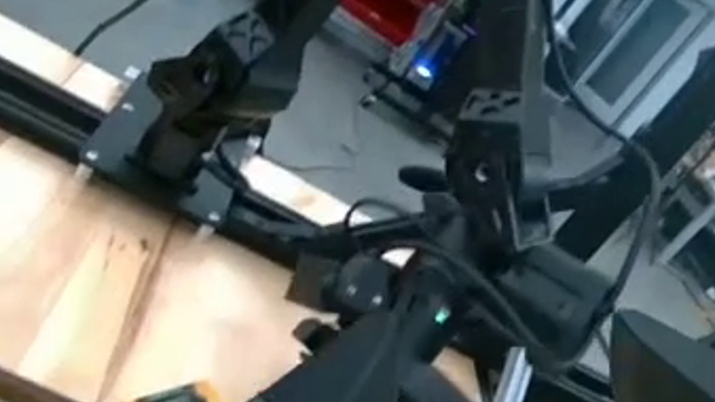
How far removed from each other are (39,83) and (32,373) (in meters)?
0.305

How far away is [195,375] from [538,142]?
284 millimetres

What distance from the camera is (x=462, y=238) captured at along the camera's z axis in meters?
0.462

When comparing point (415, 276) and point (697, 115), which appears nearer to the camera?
point (415, 276)

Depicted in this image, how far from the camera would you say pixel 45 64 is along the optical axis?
692mm

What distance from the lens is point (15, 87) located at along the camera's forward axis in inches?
24.21

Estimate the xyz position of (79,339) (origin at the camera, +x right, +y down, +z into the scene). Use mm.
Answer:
(-175, 89, 458)

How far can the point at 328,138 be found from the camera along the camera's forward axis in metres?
3.319

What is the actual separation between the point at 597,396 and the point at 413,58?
3582 mm

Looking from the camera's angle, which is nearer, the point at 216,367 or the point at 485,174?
the point at 485,174

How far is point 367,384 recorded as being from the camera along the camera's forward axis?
8.1 cm

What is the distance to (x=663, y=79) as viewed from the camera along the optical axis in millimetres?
4557

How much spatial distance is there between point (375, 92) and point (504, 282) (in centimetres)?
380.8

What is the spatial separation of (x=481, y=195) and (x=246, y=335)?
0.227 metres

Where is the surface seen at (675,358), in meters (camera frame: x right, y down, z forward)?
(0.039, 0.019, 0.079)

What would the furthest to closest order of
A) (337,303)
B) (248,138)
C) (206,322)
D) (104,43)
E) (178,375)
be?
(104,43) → (248,138) → (206,322) → (178,375) → (337,303)

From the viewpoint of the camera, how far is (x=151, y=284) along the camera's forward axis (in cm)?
53.6

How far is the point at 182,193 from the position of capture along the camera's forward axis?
0.617 m

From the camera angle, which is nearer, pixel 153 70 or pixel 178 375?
pixel 178 375

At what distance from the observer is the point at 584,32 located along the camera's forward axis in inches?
184.69

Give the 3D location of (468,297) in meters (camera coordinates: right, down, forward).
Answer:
(0.075, 0.064, 0.451)

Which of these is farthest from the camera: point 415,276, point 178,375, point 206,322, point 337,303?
point 206,322

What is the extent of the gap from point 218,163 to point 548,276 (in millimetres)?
346
